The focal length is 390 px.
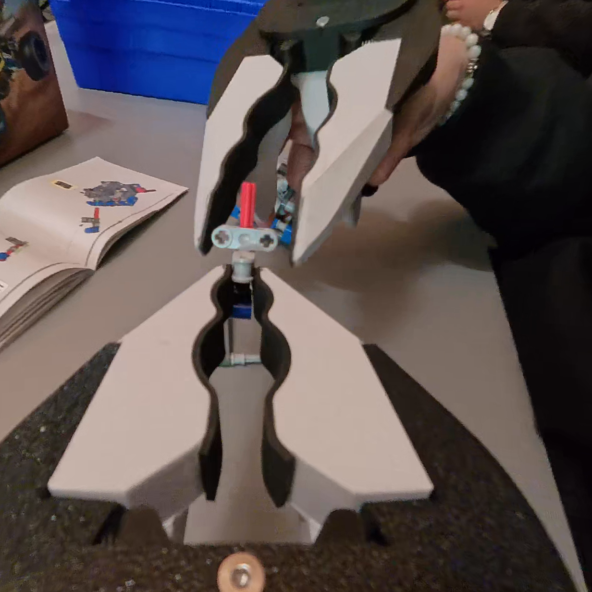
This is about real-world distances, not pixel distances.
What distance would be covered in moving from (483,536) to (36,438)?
77mm

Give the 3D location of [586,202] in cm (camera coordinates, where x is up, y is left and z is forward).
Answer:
(6.6, -20.0, 30.8)

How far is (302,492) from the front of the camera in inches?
2.74

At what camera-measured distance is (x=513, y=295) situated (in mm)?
309

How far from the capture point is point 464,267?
341 mm

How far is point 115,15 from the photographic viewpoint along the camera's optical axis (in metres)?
0.417

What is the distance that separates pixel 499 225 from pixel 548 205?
3.3 centimetres

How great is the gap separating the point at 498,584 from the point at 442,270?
11.66 inches

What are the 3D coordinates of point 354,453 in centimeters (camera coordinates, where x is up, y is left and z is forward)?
(-2.9, -1.0, 7.1)

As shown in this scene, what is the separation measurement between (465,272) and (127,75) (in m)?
0.450

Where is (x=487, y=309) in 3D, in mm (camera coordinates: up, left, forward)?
(-10, -137, 309)

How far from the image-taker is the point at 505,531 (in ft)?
0.205

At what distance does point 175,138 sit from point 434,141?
10.93 inches

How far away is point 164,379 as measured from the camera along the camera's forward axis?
0.082 m

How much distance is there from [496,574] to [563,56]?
3.703ft

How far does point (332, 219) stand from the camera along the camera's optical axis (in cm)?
14.1

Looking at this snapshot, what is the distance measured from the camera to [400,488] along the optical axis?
0.218 feet

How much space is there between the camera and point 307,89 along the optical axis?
200 mm
